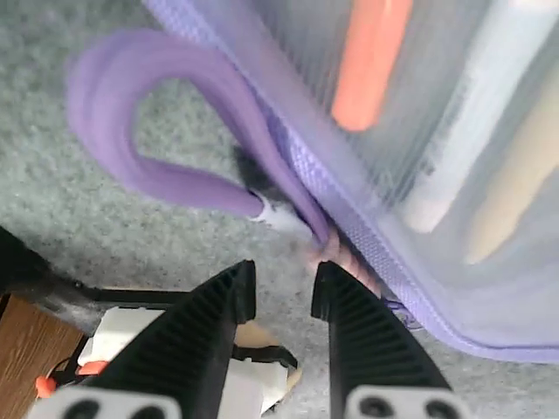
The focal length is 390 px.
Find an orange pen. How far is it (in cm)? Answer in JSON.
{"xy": [372, 65], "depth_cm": 9.4}
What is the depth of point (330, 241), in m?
0.138
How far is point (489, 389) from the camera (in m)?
0.187
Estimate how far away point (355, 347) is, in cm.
9.0
